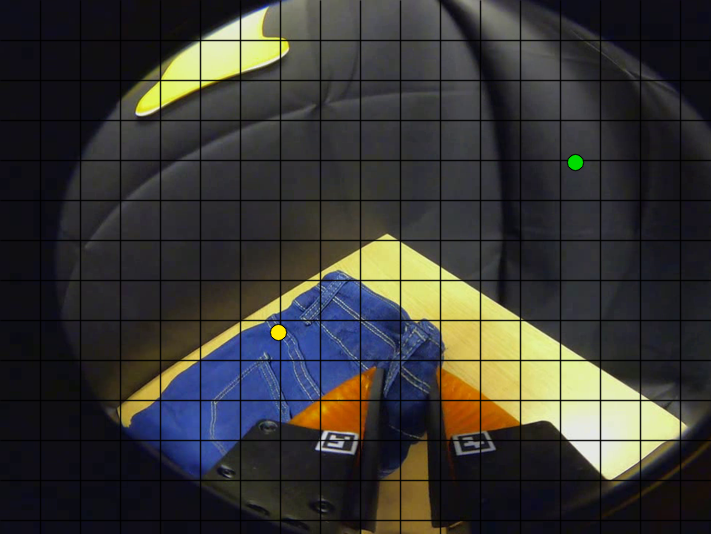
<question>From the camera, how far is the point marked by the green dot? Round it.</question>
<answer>21 cm</answer>
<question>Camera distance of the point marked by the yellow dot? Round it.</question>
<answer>21 cm</answer>
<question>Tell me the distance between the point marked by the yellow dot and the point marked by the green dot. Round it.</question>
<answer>47 cm</answer>
